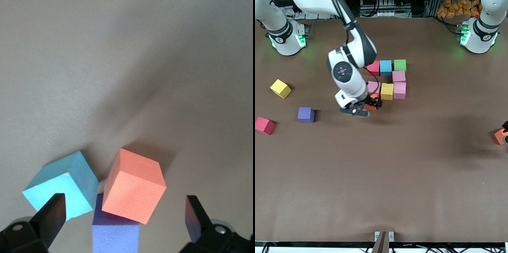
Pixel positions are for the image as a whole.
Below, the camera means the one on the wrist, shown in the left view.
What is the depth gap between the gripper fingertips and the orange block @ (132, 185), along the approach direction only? About 69 mm.
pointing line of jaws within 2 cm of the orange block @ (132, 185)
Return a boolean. True
